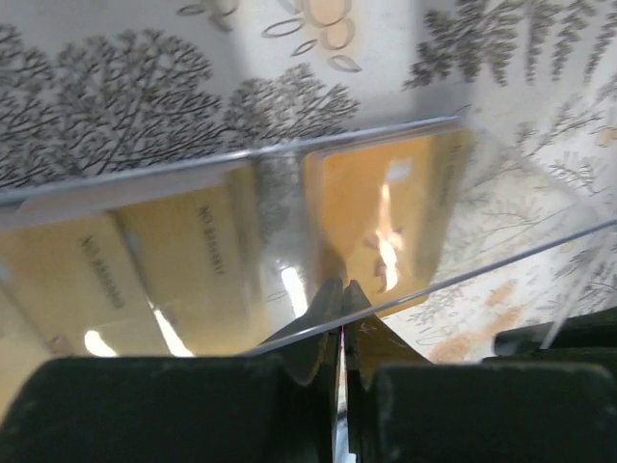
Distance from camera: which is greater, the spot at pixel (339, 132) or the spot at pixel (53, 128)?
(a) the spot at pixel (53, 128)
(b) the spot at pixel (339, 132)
b
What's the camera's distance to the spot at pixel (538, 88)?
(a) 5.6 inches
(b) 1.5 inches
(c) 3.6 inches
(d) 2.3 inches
a
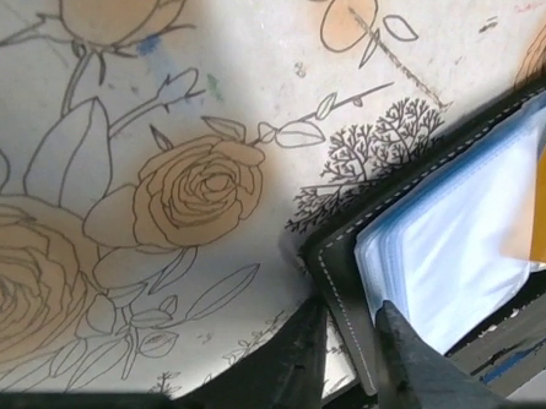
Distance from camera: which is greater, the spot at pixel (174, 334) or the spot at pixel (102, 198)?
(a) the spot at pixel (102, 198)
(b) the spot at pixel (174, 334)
b
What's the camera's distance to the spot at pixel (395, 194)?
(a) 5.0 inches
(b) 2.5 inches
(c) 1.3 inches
a
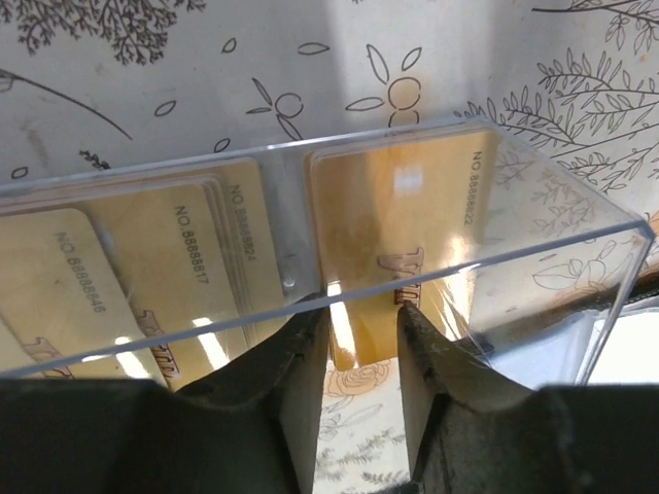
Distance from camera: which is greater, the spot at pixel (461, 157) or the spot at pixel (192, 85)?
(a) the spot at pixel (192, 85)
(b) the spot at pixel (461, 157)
b
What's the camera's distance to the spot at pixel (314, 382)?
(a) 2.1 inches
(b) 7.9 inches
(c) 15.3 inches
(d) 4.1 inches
d
